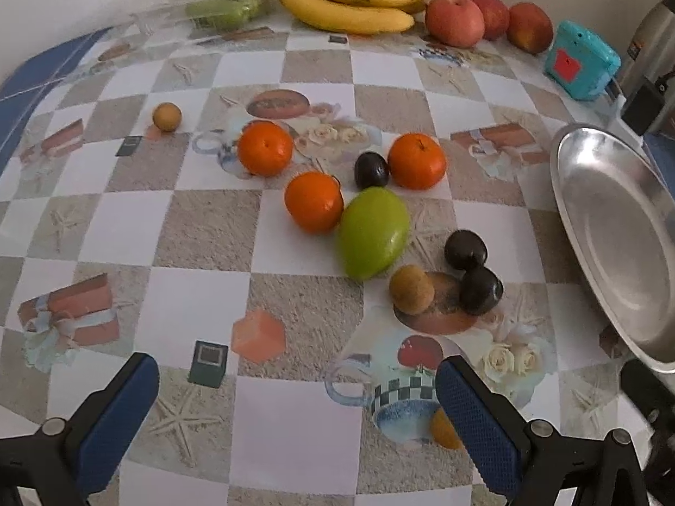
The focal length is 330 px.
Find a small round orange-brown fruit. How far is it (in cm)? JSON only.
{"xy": [444, 432], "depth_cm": 14.4}
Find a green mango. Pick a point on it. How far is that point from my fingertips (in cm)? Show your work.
Where the fingertips would meet: at (293, 344), depth: about 13.1 cm
Green mango: at (374, 222), depth: about 17.2 cm
Ahead = object depth - fingertip depth = 17.2 - 13.1 = 4.1 cm
Right of the fingertips: about 4.2 cm
Down from the fingertips: about -5.3 cm
Straight-line distance = sqrt(ahead^2 + right^2 + down^2) = sqrt(4.1^2 + 4.2^2 + (-5.3)^2) = 7.9 cm
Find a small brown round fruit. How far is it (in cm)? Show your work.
Position in the image: (411, 288)
Edges: (395, 306), (427, 274)
Size in the image = sqrt((427 - 395)^2 + (306 - 274)^2) = 45 px
Physical size: about 2.4 cm
Depth = focal length * physical size / size in the image = 330 * 2.4 / 45 = 17.6 cm
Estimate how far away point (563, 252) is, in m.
0.19
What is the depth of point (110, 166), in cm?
24.8
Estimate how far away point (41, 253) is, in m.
0.21
